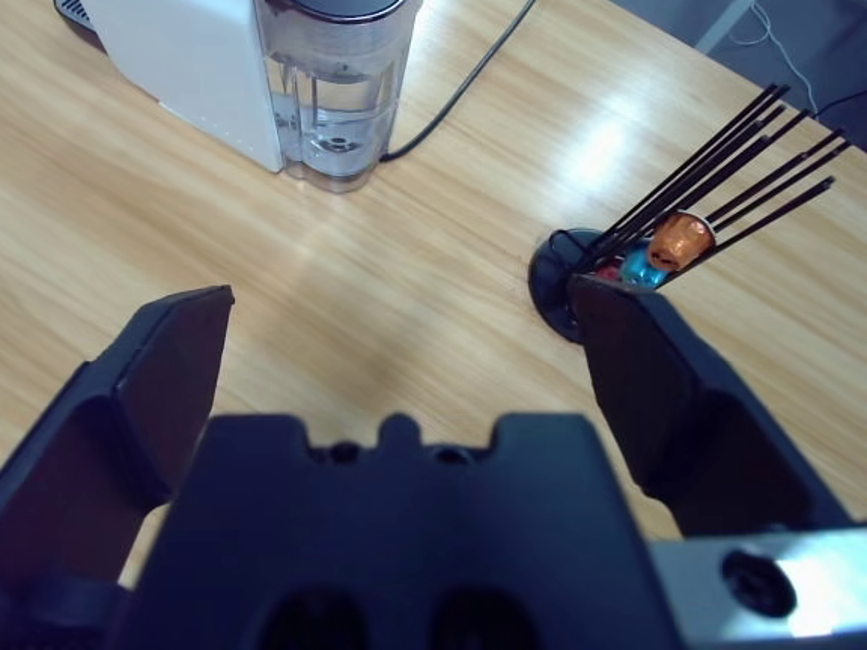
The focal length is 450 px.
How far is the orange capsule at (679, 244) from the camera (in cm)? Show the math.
True size ≈ 2.7 cm
Endpoints: (660, 225), (694, 259)
Apparent size = √((694 - 660)² + (259 - 225)²) = 48 px
Depth = focal length × true size / apparent size = 450 × 2.7 / 48 = 25.3 cm
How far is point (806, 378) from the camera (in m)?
0.398
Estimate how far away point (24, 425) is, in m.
0.300
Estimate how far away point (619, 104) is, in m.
0.472
